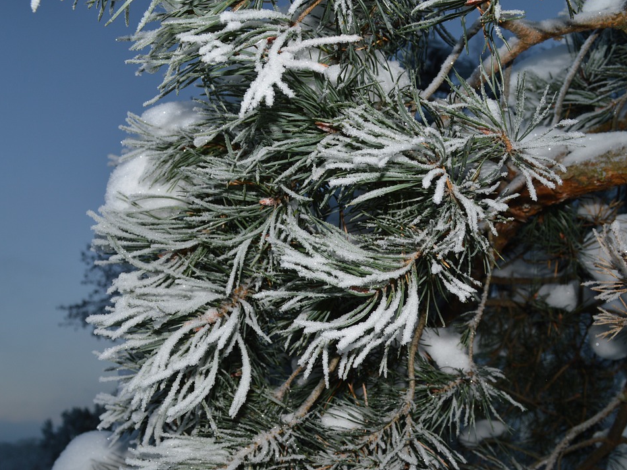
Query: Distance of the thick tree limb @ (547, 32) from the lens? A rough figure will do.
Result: 82 centimeters or so.
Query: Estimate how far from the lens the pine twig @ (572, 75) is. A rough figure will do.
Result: Estimated at 93 centimeters.
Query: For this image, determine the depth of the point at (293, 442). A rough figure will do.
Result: Close to 79 centimeters.
